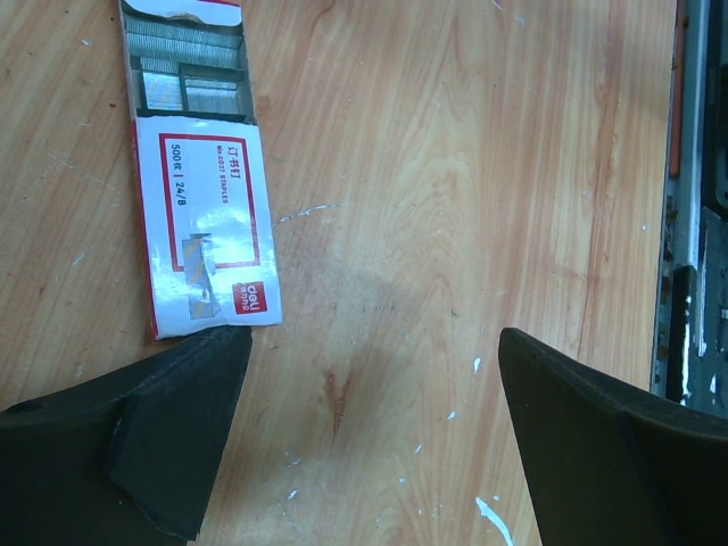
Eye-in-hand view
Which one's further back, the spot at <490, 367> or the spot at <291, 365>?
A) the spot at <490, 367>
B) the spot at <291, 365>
A)
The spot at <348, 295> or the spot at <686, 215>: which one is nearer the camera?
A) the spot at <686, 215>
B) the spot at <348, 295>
B)
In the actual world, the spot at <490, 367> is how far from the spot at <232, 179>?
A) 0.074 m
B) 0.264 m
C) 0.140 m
C)
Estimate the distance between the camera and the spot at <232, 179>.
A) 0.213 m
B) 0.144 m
B)
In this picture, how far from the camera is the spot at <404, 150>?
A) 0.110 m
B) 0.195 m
B)
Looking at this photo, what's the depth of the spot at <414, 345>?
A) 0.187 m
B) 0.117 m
A)
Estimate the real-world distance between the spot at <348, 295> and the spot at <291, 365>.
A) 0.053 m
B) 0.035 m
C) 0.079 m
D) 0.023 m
B)
